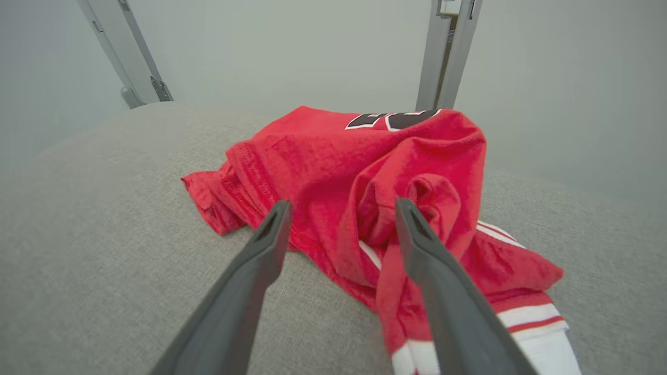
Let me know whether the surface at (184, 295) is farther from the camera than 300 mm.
No
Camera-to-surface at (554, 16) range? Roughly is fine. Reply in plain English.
The image puts the surface at (554, 16) at a depth of 369 mm.
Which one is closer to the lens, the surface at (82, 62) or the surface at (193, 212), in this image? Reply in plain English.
Weighing the surface at (82, 62) against the surface at (193, 212) for camera distance, the nearer is the surface at (193, 212).
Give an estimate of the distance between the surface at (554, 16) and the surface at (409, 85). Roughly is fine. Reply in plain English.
In the real scene, the surface at (554, 16) and the surface at (409, 85) are separated by 247 mm, point to point.
